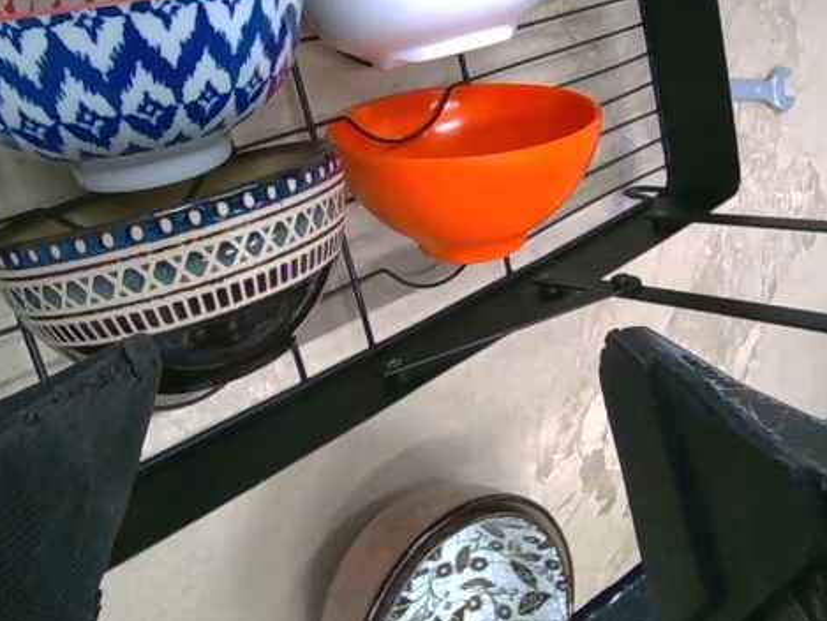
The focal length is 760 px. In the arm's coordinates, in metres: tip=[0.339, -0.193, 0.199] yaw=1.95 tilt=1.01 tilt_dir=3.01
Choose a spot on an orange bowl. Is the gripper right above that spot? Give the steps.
Orange bowl: at (469, 182)
Going straight down, the gripper lands at: (236, 307)
Gap right in the picture ≈ 0.092 m
Gap up in the picture ≈ 0.037 m
Picture right, in the arm's axes = (cos(yaw), sin(yaw)) = (cos(1.95), sin(1.95)) = (-0.370, 0.929)
Picture up, in the arm's axes = (-sin(yaw), cos(yaw)) = (-0.929, -0.370)
Move = gap right * picture right + gap up * picture up = 0.092 * (-0.370, 0.929) + 0.037 * (-0.929, -0.370) = (-0.068, 0.072) m
Target = tip + move = (0.339, -0.193) + (-0.068, 0.072) = (0.271, -0.121) m
Length of the move = sqrt((-0.068)^2 + 0.072^2) = 0.099 m
Lined up (within 0.02 m)? 0.099 >= 0.02, so no
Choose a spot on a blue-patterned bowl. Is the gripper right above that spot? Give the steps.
Blue-patterned bowl: at (106, 76)
Going straight down, the gripper lands at: (236, 307)
Gap right in the picture ≈ -0.035 m
Gap up in the picture ≈ 0.058 m
Picture right, in the arm's axes = (cos(yaw), sin(yaw)) = (cos(1.95), sin(1.95)) = (-0.370, 0.929)
Picture up, in the arm's axes = (-sin(yaw), cos(yaw)) = (-0.929, -0.370)
Move = gap right * picture right + gap up * picture up = -0.035 * (-0.370, 0.929) + 0.058 * (-0.929, -0.370) = (-0.041, -0.054) m
Target = tip + move = (0.339, -0.193) + (-0.041, -0.054) = (0.298, -0.247) m
Length of the move = sqrt((-0.041)^2 + (-0.054)^2) = 0.068 m
Lined up (within 0.02 m)? 0.068 >= 0.02, so no
